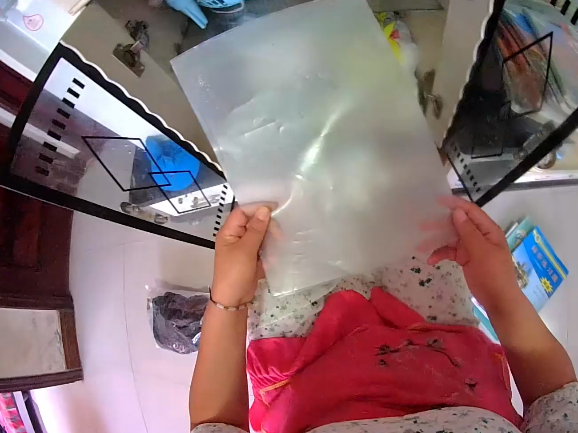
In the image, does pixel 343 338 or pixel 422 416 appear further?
pixel 343 338

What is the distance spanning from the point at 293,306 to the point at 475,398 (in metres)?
0.281

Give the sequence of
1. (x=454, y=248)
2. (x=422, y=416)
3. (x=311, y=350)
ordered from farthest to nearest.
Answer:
(x=311, y=350) → (x=454, y=248) → (x=422, y=416)

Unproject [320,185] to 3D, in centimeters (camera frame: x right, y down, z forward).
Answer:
(3.4, -3.4, 29.4)

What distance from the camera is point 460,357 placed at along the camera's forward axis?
10.19 inches

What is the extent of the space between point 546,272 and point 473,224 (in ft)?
2.300

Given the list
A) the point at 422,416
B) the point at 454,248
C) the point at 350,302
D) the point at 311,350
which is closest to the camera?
the point at 422,416

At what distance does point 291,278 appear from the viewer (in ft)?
0.997

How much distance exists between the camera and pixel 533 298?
0.546 m

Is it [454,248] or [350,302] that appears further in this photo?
[350,302]

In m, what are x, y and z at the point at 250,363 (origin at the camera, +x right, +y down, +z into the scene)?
(-0.067, 0.235, 0.394)

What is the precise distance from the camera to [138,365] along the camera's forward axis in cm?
93.4

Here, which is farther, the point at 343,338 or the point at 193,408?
the point at 343,338

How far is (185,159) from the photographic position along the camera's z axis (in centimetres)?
62.1

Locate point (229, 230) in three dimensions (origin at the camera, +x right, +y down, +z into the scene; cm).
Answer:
(-6.9, 1.5, 31.2)

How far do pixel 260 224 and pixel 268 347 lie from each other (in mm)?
201

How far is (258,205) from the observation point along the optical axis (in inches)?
12.18

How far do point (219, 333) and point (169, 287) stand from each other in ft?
2.555

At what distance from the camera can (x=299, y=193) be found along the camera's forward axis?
0.302m

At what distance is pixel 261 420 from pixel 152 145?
639mm

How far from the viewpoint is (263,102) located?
0.272 m

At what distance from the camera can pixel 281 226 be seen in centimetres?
31.5

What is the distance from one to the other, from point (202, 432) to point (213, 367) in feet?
0.295
